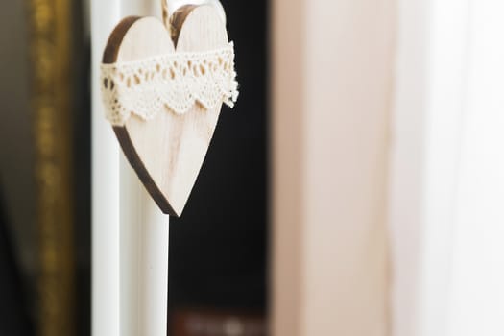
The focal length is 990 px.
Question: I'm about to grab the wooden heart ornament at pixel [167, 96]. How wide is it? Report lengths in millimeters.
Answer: The wooden heart ornament at pixel [167, 96]: about 62 mm.

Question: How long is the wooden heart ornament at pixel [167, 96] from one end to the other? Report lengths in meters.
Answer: About 0.093 m.

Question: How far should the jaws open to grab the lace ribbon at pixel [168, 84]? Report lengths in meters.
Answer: Approximately 0.027 m.

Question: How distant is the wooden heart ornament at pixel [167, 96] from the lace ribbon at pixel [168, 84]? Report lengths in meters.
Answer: ~0.006 m

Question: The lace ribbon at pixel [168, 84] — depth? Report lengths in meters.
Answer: That's 0.459 m.

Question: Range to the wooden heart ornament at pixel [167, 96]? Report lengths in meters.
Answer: That's 0.458 m.

